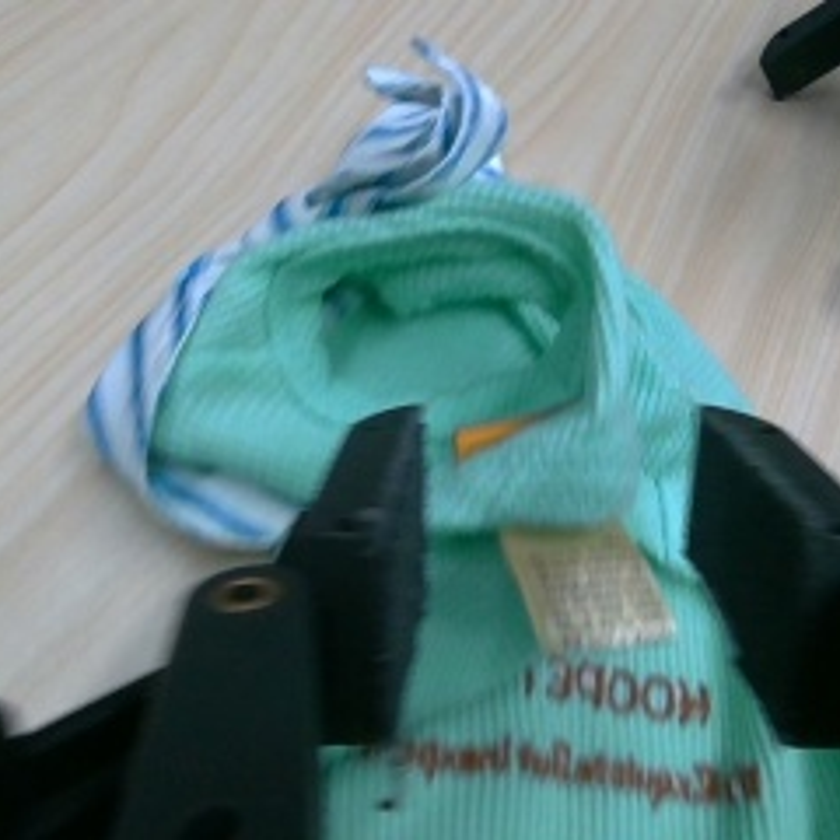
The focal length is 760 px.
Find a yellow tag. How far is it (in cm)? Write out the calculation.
Location: (593, 600)
Edges: (524, 592), (653, 578)
Size in pixels = √((653 − 524)² + (592 − 578)²) = 130 px
Actual size ≈ 2.4 cm
Depth = focal length × actual size / size in pixels = 760 × 2.4 / 130 = 14.0 cm
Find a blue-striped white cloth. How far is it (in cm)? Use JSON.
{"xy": [428, 148], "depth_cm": 18.9}
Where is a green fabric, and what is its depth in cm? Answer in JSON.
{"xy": [460, 306], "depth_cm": 18.9}
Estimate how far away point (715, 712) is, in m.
0.168
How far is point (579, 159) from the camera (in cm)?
25.1
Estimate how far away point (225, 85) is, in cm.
24.4
